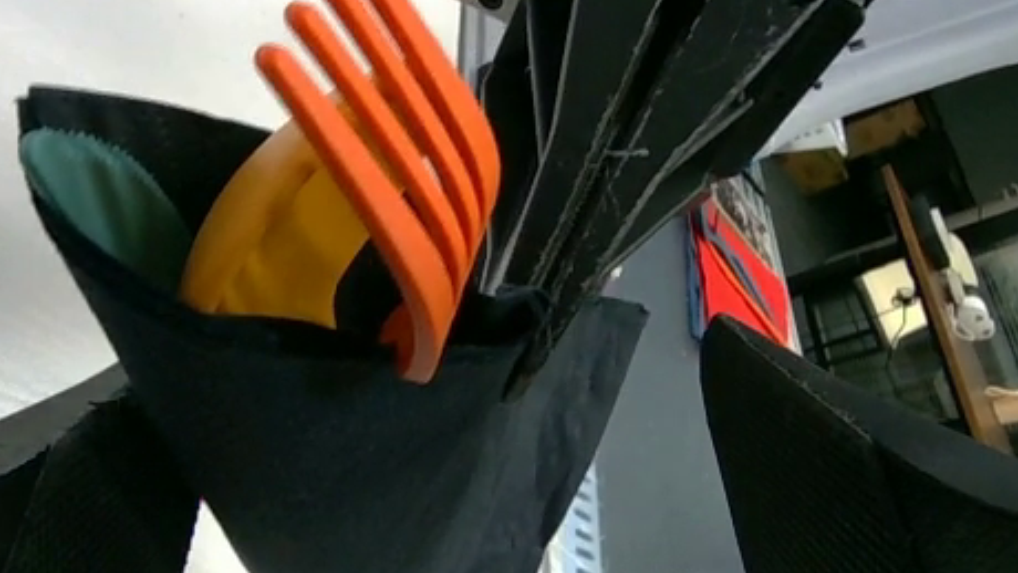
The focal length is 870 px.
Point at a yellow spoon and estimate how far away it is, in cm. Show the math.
Location: (268, 248)
Edge pixels: (213, 204), (353, 259)
Size in the image = sqrt((353 - 213)**2 + (259 - 204)**2) = 150 px
Actual size ~ 1.4 cm
Distance from the camera = focal length * actual size / size in the image = 870 * 1.4 / 150 = 8.1 cm
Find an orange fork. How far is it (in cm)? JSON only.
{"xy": [392, 116], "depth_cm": 7.5}
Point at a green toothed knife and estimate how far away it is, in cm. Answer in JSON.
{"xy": [105, 202], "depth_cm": 7.5}
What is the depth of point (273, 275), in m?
0.084
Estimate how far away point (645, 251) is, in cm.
70.2
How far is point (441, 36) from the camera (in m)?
0.551
